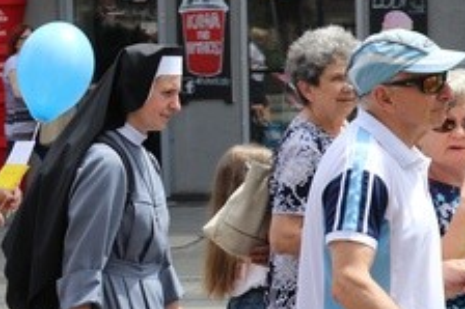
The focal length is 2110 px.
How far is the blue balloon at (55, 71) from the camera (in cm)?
727.7
